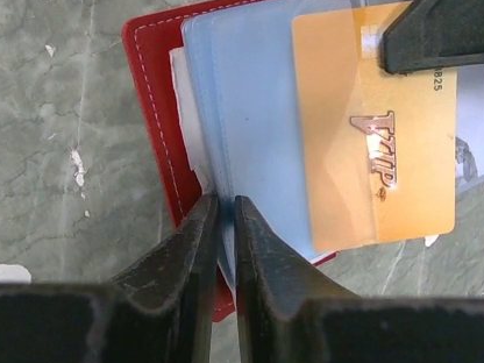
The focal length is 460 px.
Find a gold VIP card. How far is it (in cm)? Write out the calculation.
Location: (378, 128)
Endpoints: (369, 7), (392, 239)
Span in pixels = sqrt((392 - 369)^2 + (239 - 7)^2) = 233 px
Actual span ≈ 8.1 cm
Depth = focal length * actual span / span in pixels = 460 * 8.1 / 233 = 16.0 cm
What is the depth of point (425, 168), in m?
0.158
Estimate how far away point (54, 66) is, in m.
0.130
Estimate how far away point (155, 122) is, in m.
0.141
